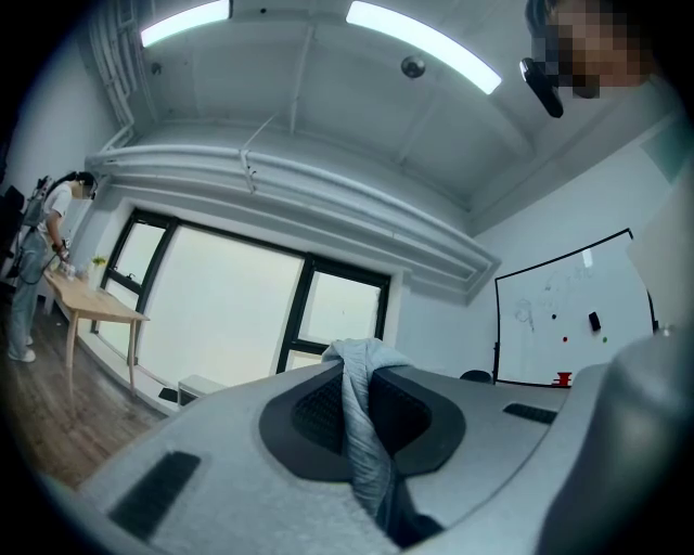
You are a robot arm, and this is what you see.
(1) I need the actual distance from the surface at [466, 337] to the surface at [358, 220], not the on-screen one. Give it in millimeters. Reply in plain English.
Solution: Measured point to point, the surface at [466, 337] and the surface at [358, 220] are 1820 mm apart.
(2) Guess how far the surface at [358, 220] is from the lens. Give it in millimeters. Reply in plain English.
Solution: From where the picture was taken, the surface at [358, 220] is about 1409 mm away.
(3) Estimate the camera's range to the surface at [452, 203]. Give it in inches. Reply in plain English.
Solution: The surface at [452, 203] appears at a camera distance of 83.4 in.
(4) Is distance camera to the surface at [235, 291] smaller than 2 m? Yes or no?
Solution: Yes
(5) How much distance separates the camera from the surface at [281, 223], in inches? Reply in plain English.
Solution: In this image, the depth of the surface at [281, 223] is roughly 54.4 in.
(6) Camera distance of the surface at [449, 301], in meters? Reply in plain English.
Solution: The surface at [449, 301] sits 1.756 m from the camera.
